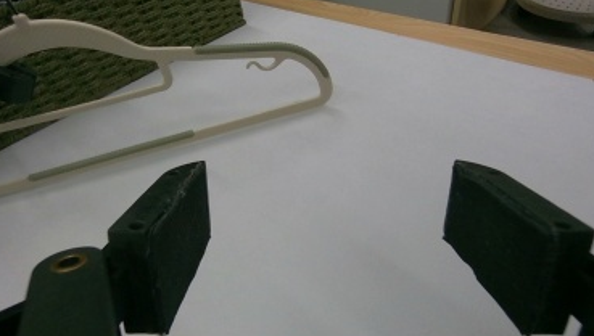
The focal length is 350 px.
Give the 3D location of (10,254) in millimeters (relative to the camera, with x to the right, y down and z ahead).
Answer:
(-216, 66, 264)

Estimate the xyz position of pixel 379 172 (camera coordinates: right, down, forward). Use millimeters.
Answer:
(63, 4, 270)

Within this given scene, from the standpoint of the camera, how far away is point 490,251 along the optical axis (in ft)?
0.285

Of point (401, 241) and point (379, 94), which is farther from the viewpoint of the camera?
point (379, 94)

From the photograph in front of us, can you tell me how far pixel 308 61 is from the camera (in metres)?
0.309

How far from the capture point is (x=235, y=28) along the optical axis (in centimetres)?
50.9

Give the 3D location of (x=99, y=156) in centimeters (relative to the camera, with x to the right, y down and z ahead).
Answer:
(-18.6, -1.1, 32.7)

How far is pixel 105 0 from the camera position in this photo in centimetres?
37.8

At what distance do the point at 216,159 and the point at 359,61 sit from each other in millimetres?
200

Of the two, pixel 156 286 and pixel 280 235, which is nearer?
pixel 156 286

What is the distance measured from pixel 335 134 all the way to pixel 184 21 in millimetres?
281

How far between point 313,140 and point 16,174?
286 mm

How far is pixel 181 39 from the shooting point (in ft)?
1.499

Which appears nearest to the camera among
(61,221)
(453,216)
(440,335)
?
(453,216)

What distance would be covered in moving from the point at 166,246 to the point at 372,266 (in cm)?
16.7

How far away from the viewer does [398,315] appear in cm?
19.3

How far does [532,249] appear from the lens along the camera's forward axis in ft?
0.239

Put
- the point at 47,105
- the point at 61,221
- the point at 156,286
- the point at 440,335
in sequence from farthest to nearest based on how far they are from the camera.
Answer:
the point at 47,105
the point at 61,221
the point at 440,335
the point at 156,286

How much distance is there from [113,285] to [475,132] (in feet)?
0.949

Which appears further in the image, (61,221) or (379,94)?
(379,94)

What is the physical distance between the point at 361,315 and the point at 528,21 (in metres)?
1.965

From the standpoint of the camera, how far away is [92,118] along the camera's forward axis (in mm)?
388

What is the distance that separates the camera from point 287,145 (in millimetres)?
309
